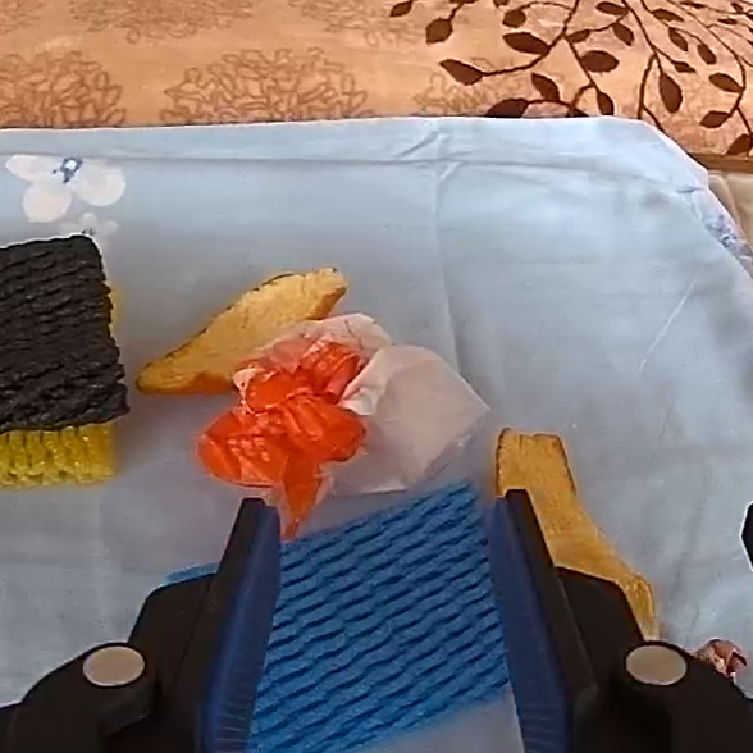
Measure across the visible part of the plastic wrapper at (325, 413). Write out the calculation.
Physical size ≈ 5.1 cm
Edges: (264, 349), (395, 488)
Size in the image = sqrt((395 - 264)^2 + (488 - 349)^2) = 191 px
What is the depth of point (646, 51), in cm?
44.2
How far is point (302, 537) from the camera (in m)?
0.193
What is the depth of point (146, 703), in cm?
7.3
